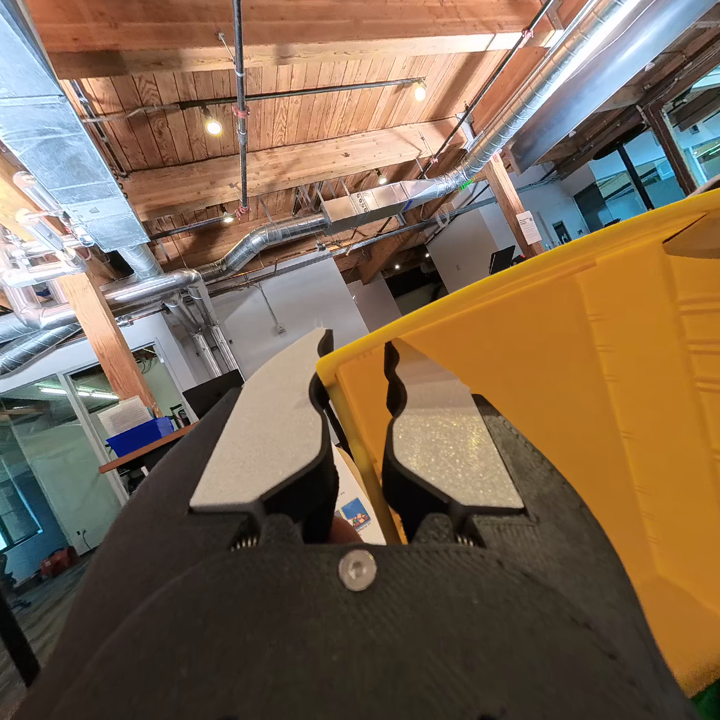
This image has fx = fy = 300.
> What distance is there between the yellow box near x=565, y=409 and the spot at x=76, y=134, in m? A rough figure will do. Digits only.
2.1
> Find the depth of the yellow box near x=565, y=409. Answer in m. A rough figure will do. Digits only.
0.2
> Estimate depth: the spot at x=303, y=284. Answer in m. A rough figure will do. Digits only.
5.0
